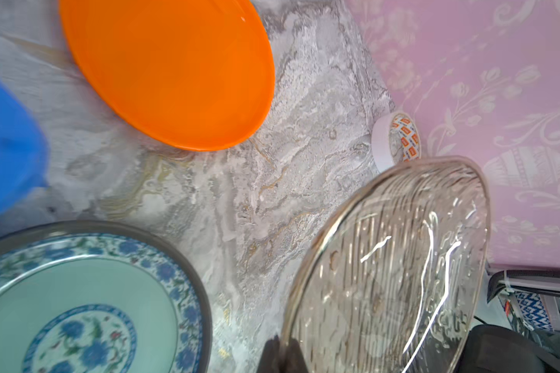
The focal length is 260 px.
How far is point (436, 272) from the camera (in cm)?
14.8
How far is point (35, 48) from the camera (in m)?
0.156
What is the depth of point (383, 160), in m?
0.348
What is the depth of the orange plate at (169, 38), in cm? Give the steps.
True size ≈ 14.7 cm
Edges: (78, 63), (273, 63)
Size in the image = 273 − 78 = 195 px
Distance from the camera = focal length × true size / size in the image = 260 × 14.7 / 195 = 19.6 cm
